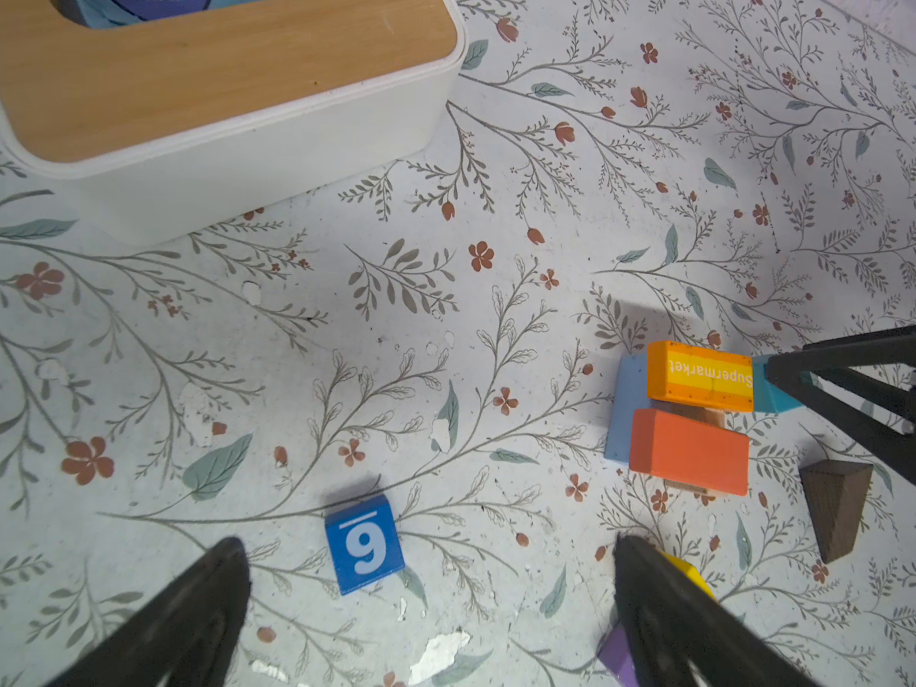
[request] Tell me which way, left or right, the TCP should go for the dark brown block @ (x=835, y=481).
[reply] right
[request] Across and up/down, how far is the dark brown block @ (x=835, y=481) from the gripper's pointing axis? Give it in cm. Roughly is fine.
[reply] right 26 centimeters / down 10 centimeters
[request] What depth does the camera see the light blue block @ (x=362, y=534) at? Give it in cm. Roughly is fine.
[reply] around 17 centimeters
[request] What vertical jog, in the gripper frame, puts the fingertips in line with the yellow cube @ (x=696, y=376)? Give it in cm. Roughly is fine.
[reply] down 2 centimeters
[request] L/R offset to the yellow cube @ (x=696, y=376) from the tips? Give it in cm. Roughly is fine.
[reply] right 14 centimeters
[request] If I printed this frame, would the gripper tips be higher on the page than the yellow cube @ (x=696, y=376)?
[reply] no
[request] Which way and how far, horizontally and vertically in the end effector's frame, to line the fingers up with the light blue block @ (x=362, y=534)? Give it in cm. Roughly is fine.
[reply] left 3 centimeters / down 6 centimeters
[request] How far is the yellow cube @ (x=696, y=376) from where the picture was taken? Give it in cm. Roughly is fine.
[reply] around 20 centimeters
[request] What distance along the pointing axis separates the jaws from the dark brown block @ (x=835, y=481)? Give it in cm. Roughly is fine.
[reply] around 12 centimeters
